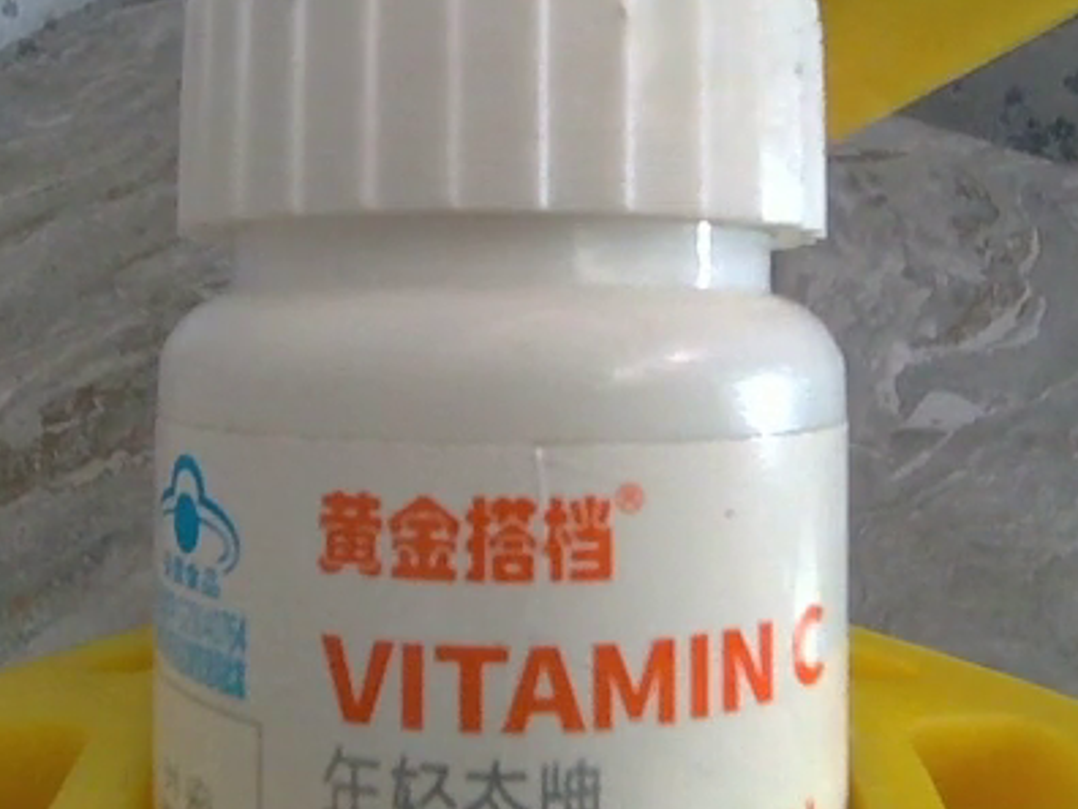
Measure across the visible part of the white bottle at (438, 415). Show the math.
Actual size ~ 3.8 cm
Edges: (159, 415), (845, 415)
Size in pixels = 845 - 159 = 686 px
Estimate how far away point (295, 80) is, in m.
0.054
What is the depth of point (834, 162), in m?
0.561
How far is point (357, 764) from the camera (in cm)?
5.0
